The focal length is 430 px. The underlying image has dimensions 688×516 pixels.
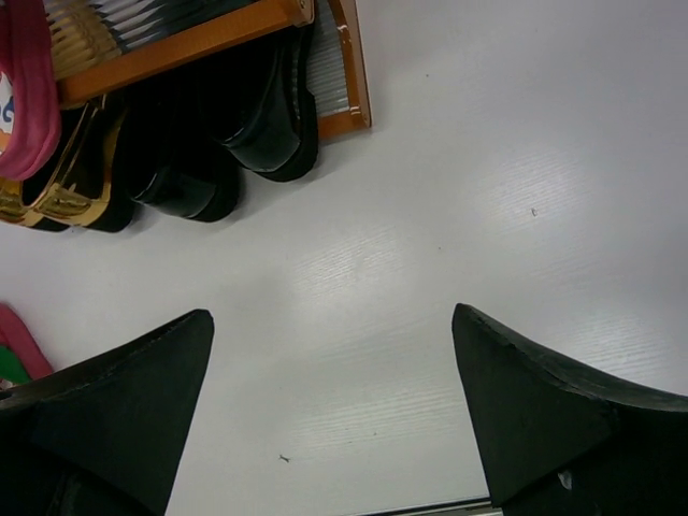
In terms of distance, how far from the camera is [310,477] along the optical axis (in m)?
0.470

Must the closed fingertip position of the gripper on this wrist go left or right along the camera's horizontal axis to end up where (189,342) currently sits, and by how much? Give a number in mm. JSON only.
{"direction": "left", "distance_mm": 42}

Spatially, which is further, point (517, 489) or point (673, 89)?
point (673, 89)

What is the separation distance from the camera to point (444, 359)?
16.51 inches

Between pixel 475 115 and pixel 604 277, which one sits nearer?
pixel 604 277

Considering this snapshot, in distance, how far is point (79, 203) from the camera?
1.500 feet

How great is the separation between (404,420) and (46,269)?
537 mm

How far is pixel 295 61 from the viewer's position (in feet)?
1.284

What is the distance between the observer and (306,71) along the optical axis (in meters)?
0.448

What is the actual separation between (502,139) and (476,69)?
0.238 ft

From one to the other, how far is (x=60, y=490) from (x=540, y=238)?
15.53 inches

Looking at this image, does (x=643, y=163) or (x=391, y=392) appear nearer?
(x=643, y=163)

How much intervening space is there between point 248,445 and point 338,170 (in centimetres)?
33.3

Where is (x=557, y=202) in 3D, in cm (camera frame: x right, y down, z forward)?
(19.1, -5.3, 38.3)

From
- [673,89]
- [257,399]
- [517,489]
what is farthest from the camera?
[257,399]

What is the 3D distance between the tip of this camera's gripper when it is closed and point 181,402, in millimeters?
55

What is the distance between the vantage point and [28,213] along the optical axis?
501mm

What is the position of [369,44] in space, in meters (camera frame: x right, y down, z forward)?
(0.024, -0.224, 0.437)

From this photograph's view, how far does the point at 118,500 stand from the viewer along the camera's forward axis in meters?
0.088

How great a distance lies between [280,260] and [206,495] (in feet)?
1.007

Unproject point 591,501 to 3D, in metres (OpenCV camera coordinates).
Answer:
(0.041, 0.040, 0.070)

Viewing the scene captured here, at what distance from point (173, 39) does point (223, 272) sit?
0.839 ft

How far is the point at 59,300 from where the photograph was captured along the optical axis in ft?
1.946

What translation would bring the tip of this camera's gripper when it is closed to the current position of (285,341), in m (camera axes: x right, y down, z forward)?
(-0.063, 0.071, 0.328)

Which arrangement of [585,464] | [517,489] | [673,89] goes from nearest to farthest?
[585,464] < [517,489] < [673,89]

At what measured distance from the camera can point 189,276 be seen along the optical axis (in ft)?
1.698

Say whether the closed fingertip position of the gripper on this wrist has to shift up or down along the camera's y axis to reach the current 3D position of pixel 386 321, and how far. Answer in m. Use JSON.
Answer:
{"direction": "down", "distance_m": 0.043}
